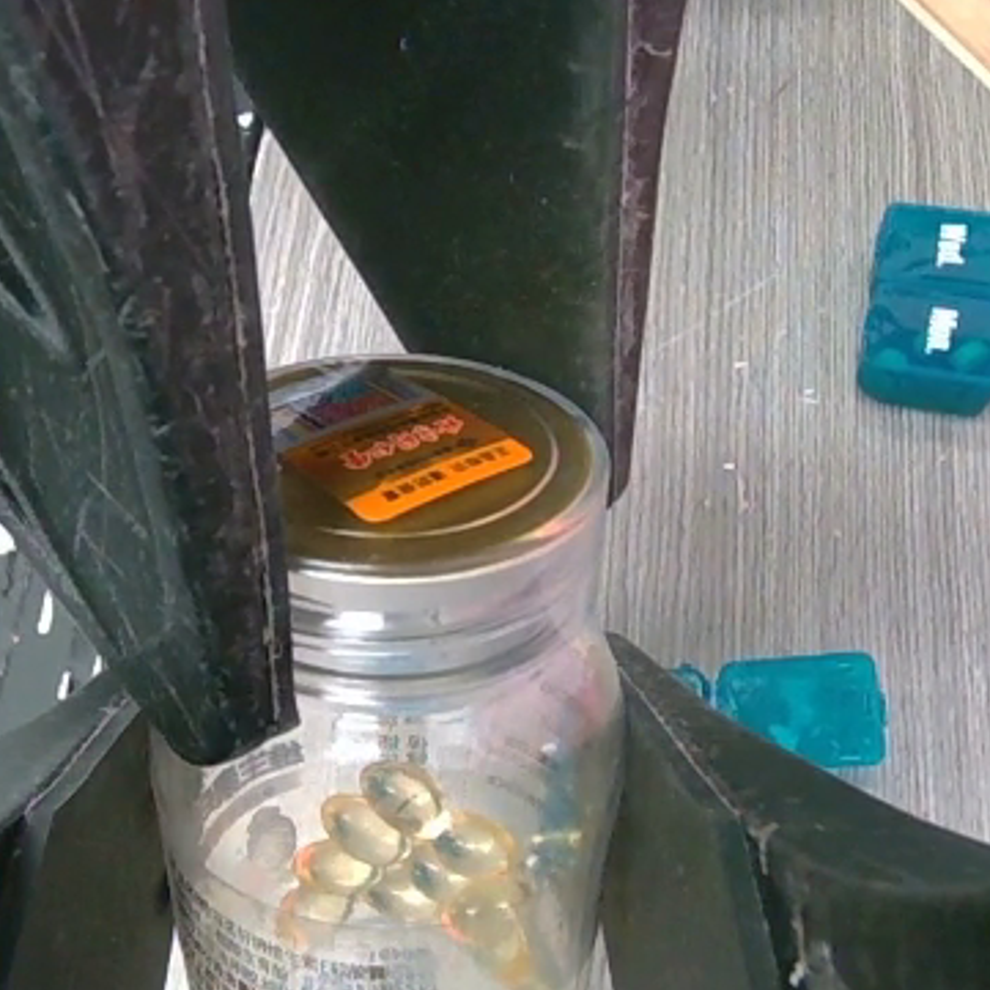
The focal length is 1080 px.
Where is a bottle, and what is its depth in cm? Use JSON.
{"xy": [385, 876], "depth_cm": 10.0}
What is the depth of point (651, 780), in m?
0.103
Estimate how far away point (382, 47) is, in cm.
10.7
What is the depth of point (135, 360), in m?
0.066
